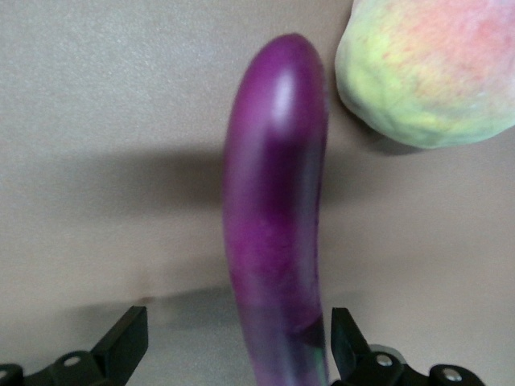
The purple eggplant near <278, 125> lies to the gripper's right.
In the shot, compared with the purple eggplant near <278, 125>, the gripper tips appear lower.
